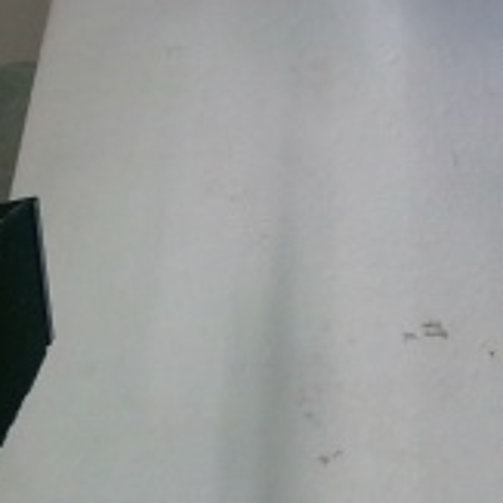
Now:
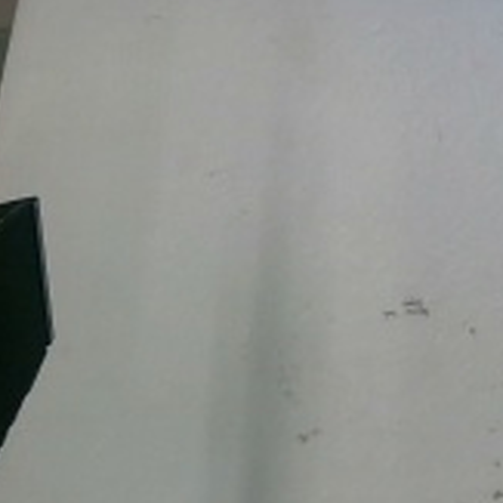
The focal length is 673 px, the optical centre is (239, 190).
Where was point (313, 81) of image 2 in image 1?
[329, 110]
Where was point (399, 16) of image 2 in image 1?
[414, 47]
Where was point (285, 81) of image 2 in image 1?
[302, 111]
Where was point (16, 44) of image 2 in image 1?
[40, 75]
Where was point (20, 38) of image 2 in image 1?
[43, 69]
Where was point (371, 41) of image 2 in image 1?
[387, 71]
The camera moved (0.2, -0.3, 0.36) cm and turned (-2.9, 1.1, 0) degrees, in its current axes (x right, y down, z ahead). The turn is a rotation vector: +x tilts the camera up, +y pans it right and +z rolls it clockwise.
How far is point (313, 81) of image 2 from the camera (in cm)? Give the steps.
Same point in image 1: (329, 110)
Lens distortion: small
Without the rotation = (329, 110) rotated by (2.9, -1.1, 0) degrees = (316, 75)
Shift in y = 75 - 81 = -6 px, too small to triangulate
Depth by eye ~ 28.4 cm
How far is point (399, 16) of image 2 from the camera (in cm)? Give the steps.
Same point in image 1: (414, 47)
Lens distortion: small
Without the rotation = (414, 47) rotated by (2.9, -1.1, 0) degrees = (402, 12)
Shift in y = 12 - 16 = -4 px, too small to triangulate
Depth by eye ~ 30.0 cm
